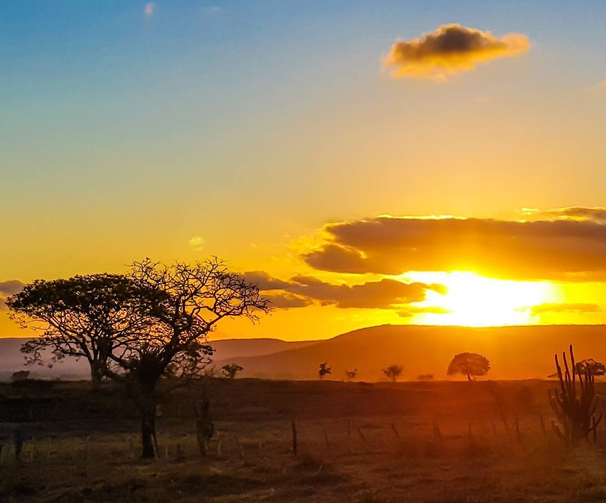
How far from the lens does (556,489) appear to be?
2114cm

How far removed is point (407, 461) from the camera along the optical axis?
2841 cm

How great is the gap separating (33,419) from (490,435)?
1351 inches

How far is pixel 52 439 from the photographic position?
4519 centimetres

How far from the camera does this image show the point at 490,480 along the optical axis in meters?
22.9

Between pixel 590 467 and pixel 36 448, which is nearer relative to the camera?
pixel 590 467

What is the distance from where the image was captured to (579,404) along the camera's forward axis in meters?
32.7

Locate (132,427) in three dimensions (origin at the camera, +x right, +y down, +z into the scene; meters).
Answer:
(-12.18, 12.54, 53.34)

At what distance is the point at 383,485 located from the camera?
75.5 ft

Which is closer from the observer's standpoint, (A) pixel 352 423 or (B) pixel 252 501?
(B) pixel 252 501

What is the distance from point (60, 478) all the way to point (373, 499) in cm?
1309

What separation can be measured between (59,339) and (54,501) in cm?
3455

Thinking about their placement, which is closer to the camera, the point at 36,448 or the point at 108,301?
the point at 36,448

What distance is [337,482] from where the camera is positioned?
24281 mm

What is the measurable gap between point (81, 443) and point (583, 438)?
87.3 ft

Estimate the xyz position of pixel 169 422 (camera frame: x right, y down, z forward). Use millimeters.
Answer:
(-9748, 12446, 54531)

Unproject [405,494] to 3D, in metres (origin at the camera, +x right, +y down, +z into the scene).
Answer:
(2.93, 6.90, 21.28)

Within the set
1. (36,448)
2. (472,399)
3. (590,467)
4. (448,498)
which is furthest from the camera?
(472,399)

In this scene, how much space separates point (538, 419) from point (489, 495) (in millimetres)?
32974

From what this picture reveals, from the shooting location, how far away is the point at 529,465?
2619cm

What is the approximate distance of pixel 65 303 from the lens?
57.0 m

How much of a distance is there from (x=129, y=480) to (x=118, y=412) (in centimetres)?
3454

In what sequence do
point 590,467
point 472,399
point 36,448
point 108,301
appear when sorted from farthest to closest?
point 472,399
point 108,301
point 36,448
point 590,467
